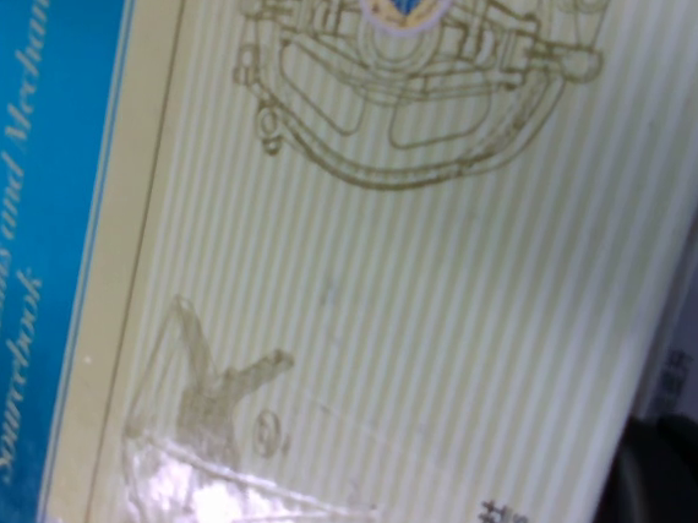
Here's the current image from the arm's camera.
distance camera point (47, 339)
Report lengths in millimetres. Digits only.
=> 156
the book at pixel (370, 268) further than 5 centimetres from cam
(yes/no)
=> yes
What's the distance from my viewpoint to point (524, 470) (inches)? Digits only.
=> 4.3
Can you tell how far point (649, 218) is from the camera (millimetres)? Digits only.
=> 100
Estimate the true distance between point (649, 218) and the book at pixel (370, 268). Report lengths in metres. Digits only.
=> 0.042
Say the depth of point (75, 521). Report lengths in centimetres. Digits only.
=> 15.5
